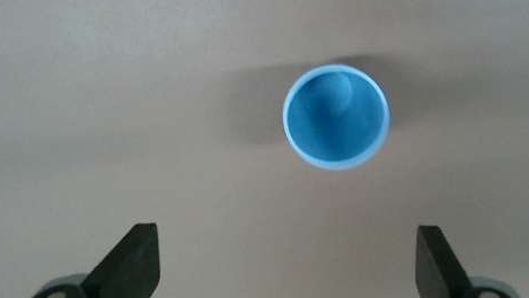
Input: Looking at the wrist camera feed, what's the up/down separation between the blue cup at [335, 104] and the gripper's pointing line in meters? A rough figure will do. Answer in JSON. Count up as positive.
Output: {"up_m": 0.02}
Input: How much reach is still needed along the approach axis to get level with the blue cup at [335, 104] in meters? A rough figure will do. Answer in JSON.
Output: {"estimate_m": 0.26}
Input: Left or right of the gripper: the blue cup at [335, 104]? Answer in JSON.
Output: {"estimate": "right"}
